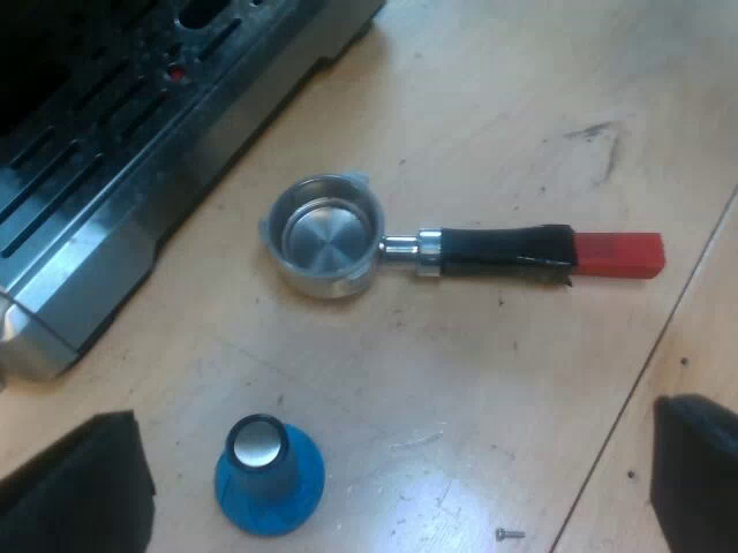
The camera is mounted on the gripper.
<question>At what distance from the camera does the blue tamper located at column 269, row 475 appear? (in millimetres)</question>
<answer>273</answer>
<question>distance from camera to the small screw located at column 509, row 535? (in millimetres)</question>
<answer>329</answer>
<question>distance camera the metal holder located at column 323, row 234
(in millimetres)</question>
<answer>366</answer>
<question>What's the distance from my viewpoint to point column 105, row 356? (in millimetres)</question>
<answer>356</answer>
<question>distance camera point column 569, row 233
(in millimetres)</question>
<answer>368</answer>
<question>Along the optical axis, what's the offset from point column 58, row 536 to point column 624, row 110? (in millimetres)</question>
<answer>350</answer>
